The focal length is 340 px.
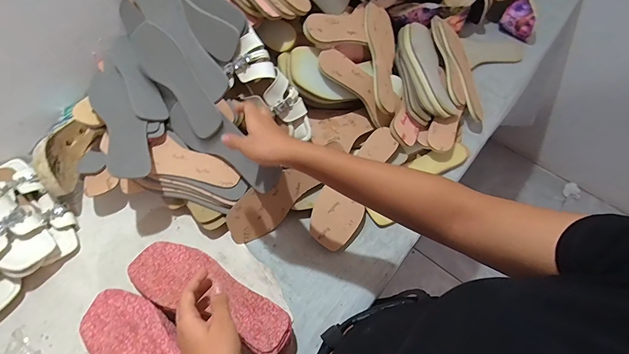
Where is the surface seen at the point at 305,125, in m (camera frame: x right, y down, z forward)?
(-0.016, -0.090, 0.594)

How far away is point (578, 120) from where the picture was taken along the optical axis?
148.0 cm

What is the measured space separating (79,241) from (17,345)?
18.1 cm

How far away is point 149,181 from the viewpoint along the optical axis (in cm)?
58.3

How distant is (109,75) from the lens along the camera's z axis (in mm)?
615

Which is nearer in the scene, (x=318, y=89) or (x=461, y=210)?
(x=461, y=210)

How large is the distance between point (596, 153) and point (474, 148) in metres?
1.240

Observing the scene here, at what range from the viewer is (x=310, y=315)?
1.781 ft

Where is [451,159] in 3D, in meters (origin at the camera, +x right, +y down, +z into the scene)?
(0.272, -0.034, 0.682)

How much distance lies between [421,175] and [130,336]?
16.58 inches

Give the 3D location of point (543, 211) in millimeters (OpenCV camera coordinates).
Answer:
(207, 31, 313)

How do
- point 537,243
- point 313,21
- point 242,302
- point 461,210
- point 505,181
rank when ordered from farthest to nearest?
point 505,181 → point 313,21 → point 242,302 → point 461,210 → point 537,243

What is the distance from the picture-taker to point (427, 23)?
0.792 metres

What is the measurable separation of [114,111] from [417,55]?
0.589 metres

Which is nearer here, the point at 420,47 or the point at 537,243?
the point at 537,243

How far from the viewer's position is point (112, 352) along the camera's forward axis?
1.426 ft

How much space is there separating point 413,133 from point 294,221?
27.9 centimetres

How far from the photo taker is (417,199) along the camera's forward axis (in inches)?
15.02

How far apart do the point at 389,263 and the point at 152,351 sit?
0.374m

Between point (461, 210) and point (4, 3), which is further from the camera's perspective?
point (4, 3)

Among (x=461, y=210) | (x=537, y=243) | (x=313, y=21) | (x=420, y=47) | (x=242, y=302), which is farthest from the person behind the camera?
(x=420, y=47)

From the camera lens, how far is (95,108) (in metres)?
0.573

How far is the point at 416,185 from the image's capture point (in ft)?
1.266
